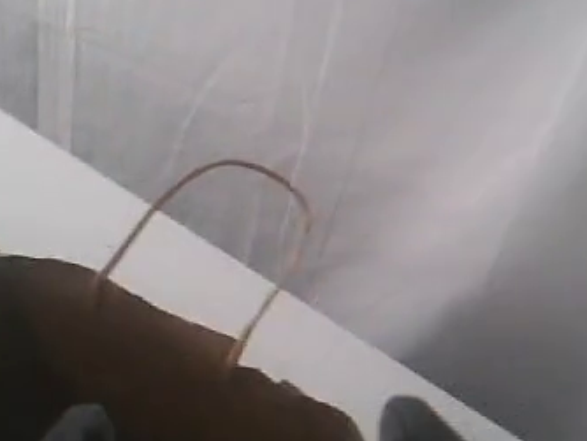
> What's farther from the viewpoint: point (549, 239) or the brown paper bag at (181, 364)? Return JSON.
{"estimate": "point (549, 239)"}
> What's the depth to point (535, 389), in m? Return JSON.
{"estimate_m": 0.778}
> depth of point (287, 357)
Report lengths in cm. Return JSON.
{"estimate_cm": 73.1}
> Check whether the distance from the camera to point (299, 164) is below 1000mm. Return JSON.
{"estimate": true}
